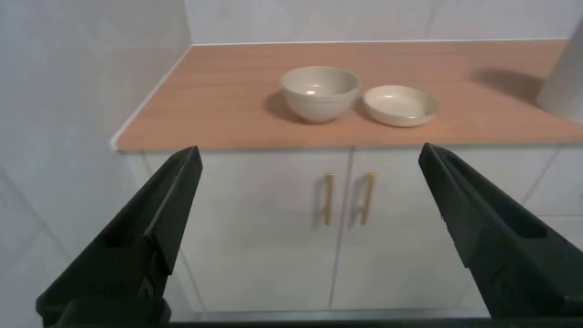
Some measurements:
the cabinet doors seen at <272, 227> camera depth (inches):
27
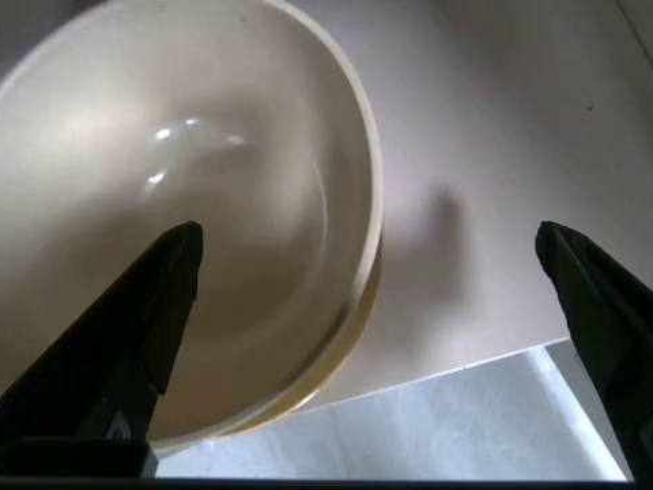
the spot at pixel <426, 300> camera depth (inches):
7
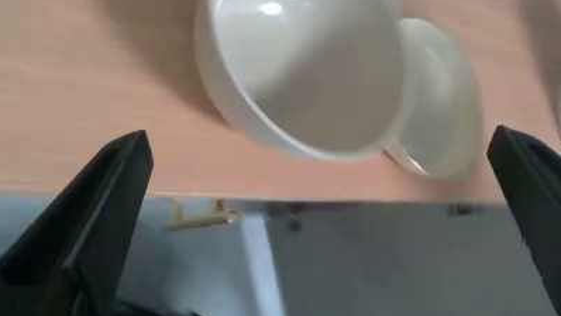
the shallow bowl seen at <446, 95> camera depth (inches):
17
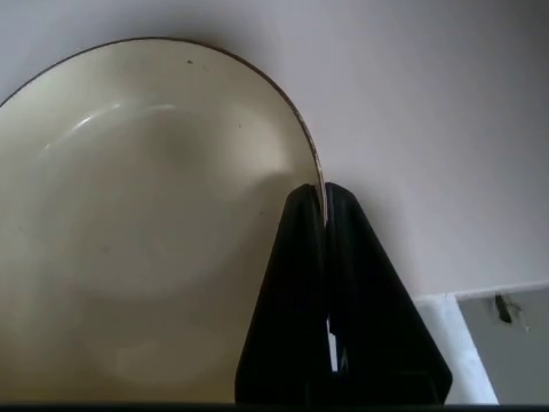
the spot at pixel <209, 263> camera depth (inches):
6
